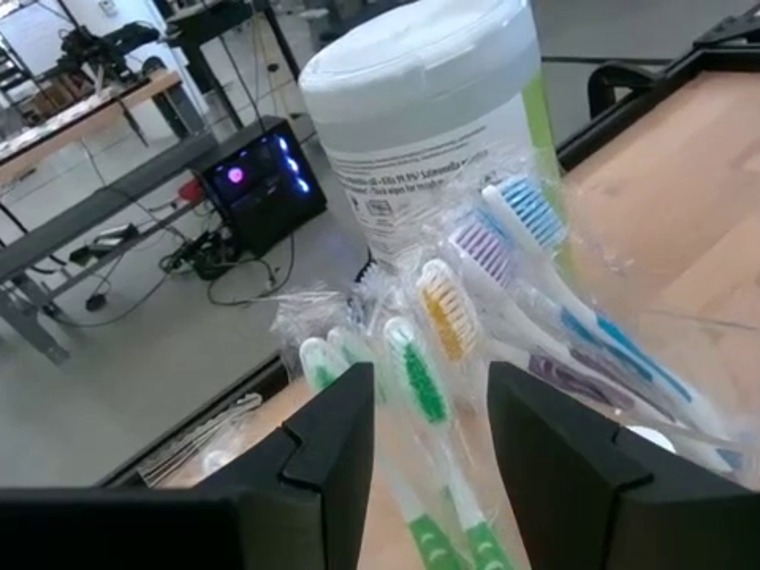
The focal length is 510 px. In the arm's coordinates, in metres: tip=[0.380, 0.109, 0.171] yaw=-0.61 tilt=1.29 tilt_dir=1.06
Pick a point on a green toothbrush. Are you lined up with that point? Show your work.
Green toothbrush: at (420, 385)
Spot straight below the gripper: below the image
Gap right in the image ~ -0.007 m
Gap up in the image ~ 0.020 m
Image right, in the arm's axes = (cos(yaw), sin(yaw)) = (cos(-0.61), sin(-0.61)) = (0.820, -0.573)
Image up, in the arm's axes = (-sin(yaw), cos(yaw)) = (0.573, 0.820)
Move = gap right * image right + gap up * image up = -0.007 * (0.820, -0.573) + 0.020 * (0.573, 0.820) = (0.006, 0.020) m
Goal = tip + move = (0.380, 0.109) + (0.006, 0.020) = (0.386, 0.129) m
Length of the move = sqrt(0.006**2 + 0.020**2) = 0.021 m
Lined up (within 0.02 m)? 0.021 >= 0.02, so no
